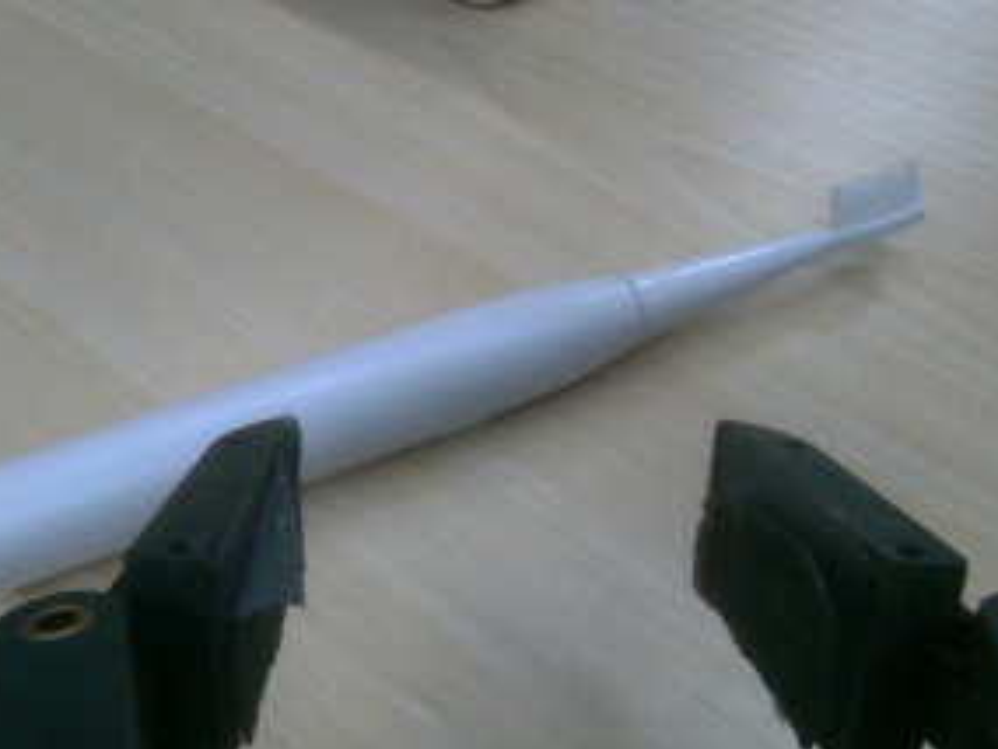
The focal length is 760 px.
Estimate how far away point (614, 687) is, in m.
0.145
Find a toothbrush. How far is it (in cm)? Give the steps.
Pixel: (393, 397)
Opposite edges: (416, 325), (453, 431)
Size in pixels = √((453 − 416)² + (431 − 325)²) = 112 px
Real size ≈ 2.5 cm
Distance = focal length × real size / size in pixels = 760 × 2.5 / 112 = 17.0 cm
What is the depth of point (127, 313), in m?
0.195
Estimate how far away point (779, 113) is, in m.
0.222
